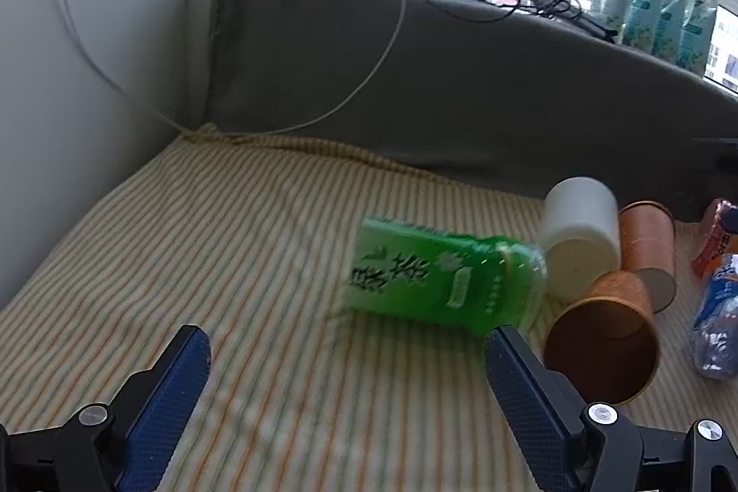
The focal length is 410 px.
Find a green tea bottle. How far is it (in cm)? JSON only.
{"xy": [409, 271], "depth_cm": 23.4}
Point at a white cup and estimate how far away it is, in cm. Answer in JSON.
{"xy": [581, 234], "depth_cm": 26.0}
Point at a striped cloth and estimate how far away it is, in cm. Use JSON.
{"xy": [349, 462], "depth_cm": 17.2}
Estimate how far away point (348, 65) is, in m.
0.455
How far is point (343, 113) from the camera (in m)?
0.481
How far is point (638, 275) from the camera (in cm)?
26.3
